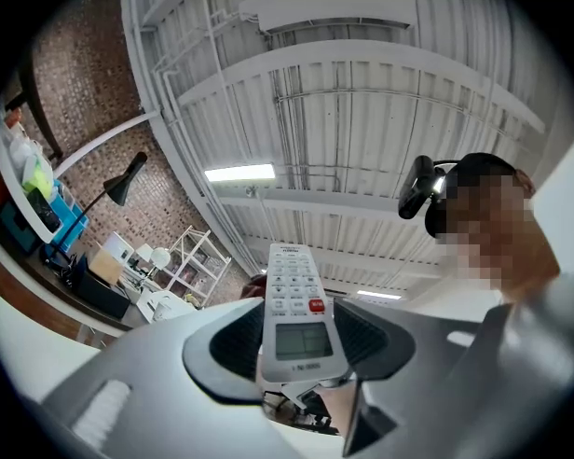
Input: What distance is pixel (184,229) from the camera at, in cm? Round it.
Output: 249 centimetres
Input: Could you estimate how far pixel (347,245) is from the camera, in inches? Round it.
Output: 119 inches
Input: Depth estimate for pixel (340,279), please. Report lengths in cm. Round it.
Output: 432 centimetres
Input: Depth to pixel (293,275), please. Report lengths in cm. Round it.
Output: 11 centimetres
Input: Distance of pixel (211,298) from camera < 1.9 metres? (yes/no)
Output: no
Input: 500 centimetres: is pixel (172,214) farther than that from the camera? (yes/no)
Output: no
